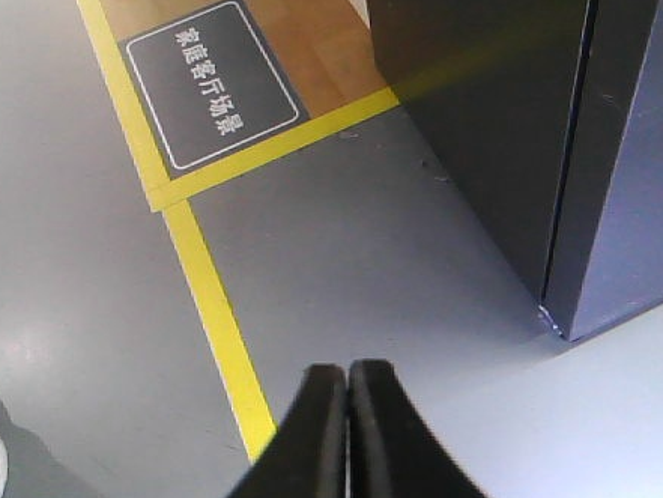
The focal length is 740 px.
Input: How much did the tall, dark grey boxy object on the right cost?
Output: I can't tell its price from what I see.
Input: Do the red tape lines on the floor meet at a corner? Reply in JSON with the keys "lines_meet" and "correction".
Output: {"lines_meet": true, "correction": "The tape lines are yellow, not red."}
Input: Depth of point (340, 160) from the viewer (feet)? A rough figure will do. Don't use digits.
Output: four feet
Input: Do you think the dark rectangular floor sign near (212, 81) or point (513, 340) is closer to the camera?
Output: point (513, 340)
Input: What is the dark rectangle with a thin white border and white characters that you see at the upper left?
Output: It's a sign on the floor with Chinese writing on it.
